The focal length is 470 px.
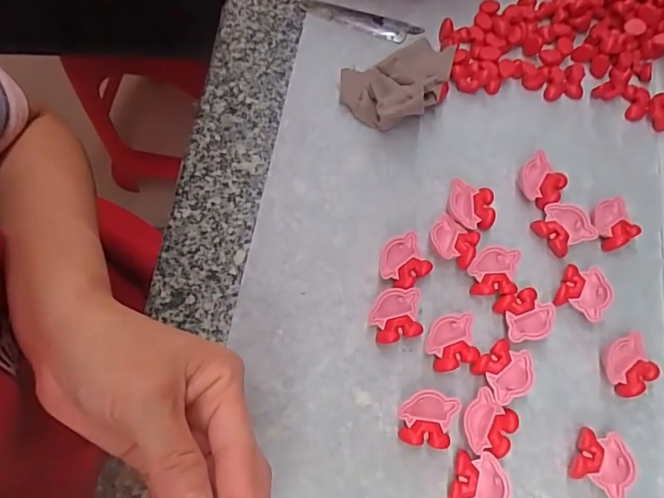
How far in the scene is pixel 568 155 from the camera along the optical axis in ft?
1.22

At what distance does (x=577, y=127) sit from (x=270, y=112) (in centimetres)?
24.9

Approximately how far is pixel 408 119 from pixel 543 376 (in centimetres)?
21.0

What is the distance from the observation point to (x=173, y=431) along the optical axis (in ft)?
0.61

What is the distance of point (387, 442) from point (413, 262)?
11.7 cm

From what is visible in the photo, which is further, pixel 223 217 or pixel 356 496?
pixel 223 217

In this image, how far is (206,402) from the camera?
20.5 cm

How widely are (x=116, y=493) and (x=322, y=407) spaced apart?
5.24 inches

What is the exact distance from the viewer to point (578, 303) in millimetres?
322

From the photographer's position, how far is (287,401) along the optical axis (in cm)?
30.5

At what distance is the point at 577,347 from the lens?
1.063ft

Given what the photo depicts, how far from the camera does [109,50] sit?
2.200ft

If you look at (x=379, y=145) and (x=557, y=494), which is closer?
(x=557, y=494)

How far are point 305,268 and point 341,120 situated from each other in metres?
0.12

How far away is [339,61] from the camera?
38.4 centimetres

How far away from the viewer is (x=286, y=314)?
0.32 metres

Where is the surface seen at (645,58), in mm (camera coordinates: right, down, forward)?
(261, -159, 393)

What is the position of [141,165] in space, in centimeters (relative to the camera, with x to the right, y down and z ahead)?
(-41.6, -18.3, 102.9)

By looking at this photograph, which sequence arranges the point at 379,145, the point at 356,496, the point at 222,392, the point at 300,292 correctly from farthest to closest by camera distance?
the point at 379,145, the point at 300,292, the point at 356,496, the point at 222,392

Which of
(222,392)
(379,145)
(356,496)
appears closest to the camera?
(222,392)

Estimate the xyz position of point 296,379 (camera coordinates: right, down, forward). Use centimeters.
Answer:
(-2.3, 8.5, 31.0)

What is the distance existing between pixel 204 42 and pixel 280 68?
31.4 cm

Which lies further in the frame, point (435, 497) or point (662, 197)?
point (662, 197)
